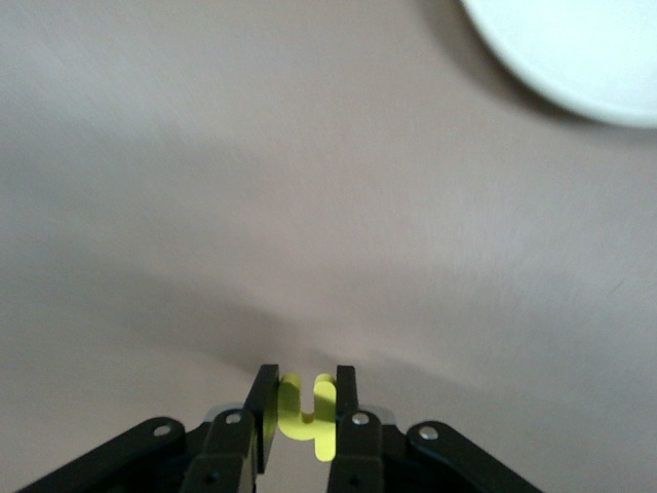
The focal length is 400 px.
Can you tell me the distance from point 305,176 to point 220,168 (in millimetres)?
41

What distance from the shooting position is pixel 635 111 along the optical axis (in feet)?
0.559

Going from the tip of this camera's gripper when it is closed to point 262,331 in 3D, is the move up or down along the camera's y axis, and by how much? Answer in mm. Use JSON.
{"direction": "up", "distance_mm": 21}

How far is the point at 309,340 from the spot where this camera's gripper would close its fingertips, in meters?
0.043

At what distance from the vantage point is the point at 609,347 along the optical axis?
0.208 m

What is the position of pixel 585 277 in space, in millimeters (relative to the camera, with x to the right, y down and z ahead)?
(131, 14, 203)

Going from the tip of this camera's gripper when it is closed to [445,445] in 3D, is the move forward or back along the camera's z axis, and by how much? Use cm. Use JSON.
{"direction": "back", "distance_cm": 5.9}

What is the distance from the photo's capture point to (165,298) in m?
0.199

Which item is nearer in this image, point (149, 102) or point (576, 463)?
point (149, 102)

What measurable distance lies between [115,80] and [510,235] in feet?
0.675

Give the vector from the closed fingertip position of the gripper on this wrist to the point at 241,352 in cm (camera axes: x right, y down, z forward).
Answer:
(-3.6, -1.0, 3.9)

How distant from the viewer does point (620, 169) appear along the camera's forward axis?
0.197 meters

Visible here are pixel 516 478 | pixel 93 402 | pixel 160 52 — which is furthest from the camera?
pixel 93 402

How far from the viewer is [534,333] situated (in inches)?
8.12

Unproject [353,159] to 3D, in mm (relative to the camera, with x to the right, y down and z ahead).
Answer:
(11, -44, 193)

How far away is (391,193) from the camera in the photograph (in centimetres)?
19.6

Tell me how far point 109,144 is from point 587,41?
0.230 meters

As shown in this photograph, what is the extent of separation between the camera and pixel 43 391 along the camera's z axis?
8.01 inches

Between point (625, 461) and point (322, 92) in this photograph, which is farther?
point (625, 461)

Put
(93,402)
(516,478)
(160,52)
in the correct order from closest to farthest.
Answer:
(516,478) < (160,52) < (93,402)

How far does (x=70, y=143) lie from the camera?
7.42 inches

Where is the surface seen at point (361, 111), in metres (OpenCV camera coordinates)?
(0.014, -0.067, 0.190)

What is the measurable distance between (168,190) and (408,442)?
0.504ft

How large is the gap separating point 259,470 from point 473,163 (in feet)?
0.530

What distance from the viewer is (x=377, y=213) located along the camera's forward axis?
19.7cm

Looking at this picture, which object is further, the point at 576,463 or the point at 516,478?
the point at 576,463

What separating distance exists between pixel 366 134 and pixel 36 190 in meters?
0.162
